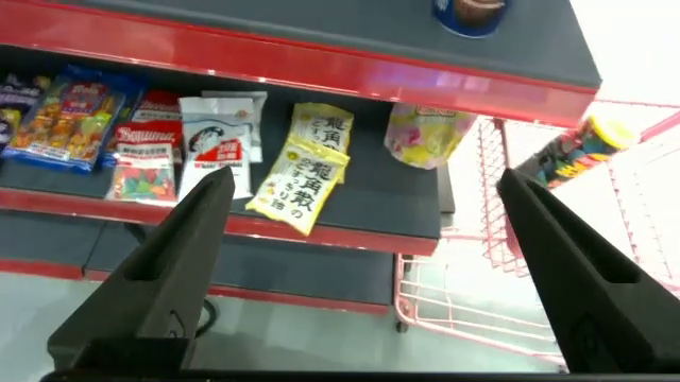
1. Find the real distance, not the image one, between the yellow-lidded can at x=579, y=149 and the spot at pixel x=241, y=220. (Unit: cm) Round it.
Looks like 56 cm.
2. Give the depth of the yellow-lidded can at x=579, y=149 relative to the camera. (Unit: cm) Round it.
Its depth is about 49 cm.
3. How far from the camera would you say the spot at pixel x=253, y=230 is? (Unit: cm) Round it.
About 68 cm from the camera.
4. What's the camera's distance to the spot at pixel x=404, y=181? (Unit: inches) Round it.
Roughly 29 in from the viewpoint.
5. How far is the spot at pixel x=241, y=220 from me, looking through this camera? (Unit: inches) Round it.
I'd say 26 in.
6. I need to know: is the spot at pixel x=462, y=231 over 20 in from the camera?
Yes
